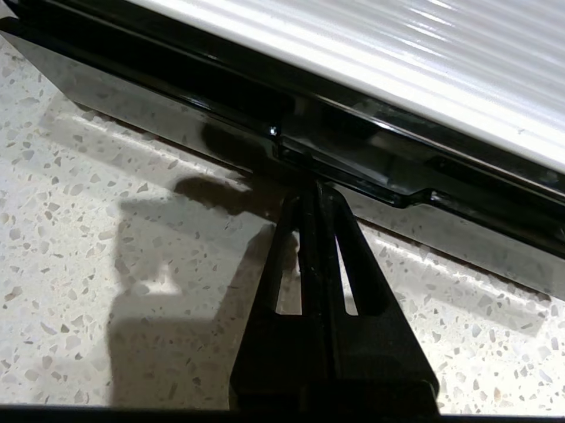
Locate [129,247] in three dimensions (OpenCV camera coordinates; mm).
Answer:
(-61, 14, 151)

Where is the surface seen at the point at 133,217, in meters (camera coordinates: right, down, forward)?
(-0.060, 0.002, 0.153)

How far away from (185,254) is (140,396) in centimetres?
5.4

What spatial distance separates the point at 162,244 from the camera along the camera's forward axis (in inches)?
5.97

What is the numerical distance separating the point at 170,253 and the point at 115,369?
0.155 feet

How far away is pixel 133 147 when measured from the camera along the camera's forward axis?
6.28 inches

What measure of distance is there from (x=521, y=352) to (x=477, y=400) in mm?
27

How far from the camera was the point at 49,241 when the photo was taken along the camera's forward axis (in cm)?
14.9

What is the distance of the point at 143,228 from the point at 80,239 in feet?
0.081

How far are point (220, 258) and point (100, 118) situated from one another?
0.079m

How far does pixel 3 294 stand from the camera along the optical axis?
14.4cm

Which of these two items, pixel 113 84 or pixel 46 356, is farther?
pixel 46 356

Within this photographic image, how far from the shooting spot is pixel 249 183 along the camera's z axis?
15.9cm

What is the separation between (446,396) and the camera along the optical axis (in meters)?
0.146

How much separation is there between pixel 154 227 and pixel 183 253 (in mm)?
16

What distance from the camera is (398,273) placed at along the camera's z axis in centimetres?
15.5

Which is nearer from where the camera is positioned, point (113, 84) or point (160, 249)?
point (113, 84)

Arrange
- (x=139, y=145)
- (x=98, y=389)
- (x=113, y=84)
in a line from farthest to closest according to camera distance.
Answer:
(x=139, y=145) > (x=98, y=389) > (x=113, y=84)

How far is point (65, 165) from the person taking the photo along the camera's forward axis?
15.6 cm

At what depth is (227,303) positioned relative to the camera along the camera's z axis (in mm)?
149

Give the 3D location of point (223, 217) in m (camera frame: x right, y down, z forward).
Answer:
(-0.024, 0.002, 0.156)

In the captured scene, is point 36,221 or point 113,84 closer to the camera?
point 113,84

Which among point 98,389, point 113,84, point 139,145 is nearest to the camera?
point 113,84
